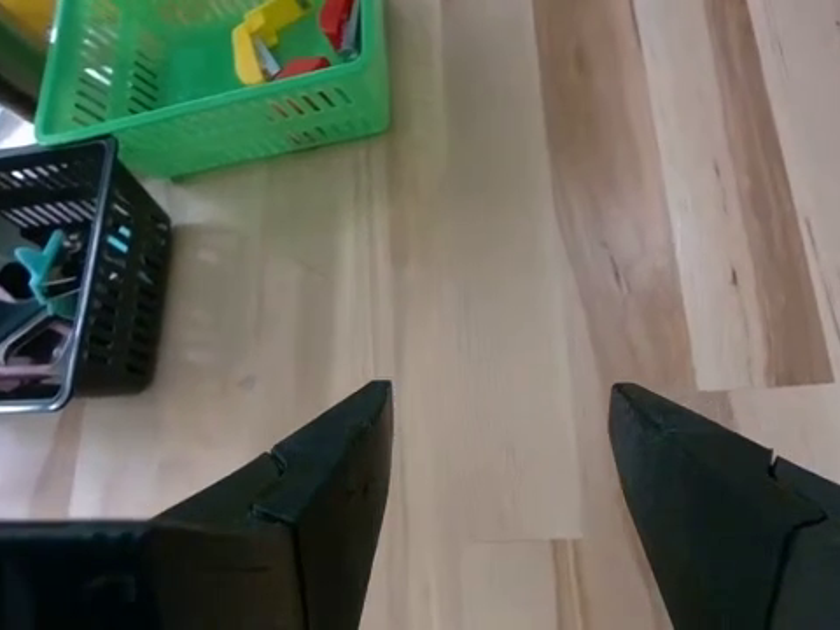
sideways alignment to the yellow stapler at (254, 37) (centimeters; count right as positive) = -11.7
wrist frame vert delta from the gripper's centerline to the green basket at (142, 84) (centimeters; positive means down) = -7.2
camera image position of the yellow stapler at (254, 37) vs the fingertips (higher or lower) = higher
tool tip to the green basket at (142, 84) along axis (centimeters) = 22.3
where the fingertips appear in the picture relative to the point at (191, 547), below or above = above
